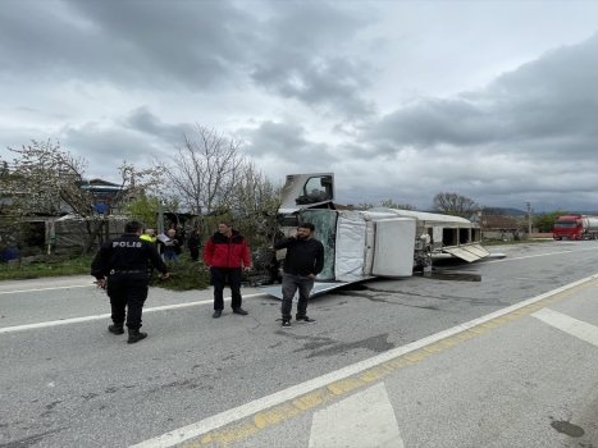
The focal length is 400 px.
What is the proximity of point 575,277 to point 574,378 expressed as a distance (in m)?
9.11

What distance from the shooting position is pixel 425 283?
10019mm

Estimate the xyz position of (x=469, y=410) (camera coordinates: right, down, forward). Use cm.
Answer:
(138, 151, 313)

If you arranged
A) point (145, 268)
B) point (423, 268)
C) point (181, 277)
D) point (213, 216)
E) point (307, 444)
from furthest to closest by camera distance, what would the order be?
point (213, 216)
point (423, 268)
point (181, 277)
point (145, 268)
point (307, 444)

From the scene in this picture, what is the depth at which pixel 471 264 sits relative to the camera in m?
15.3

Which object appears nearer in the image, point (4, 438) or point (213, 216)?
point (4, 438)

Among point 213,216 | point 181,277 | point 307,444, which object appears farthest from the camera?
point 213,216

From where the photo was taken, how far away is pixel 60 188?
16.5m

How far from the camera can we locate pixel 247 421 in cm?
308

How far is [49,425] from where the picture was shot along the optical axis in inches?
126

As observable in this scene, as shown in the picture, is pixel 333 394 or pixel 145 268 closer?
pixel 333 394

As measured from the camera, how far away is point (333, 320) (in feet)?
20.5

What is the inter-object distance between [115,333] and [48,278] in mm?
7974

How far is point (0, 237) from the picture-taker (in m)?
14.9

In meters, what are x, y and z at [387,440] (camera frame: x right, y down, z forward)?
(0.62, 1.51, 2.74)

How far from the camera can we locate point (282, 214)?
10644 mm

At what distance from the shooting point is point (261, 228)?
1189 centimetres

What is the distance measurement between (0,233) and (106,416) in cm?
1460

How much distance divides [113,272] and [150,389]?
2221 mm

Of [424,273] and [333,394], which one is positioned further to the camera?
[424,273]

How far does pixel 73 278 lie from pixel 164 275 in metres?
7.53

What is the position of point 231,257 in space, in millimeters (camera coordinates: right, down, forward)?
(-1105, 567, 6811)

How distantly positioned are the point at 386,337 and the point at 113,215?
1480 cm
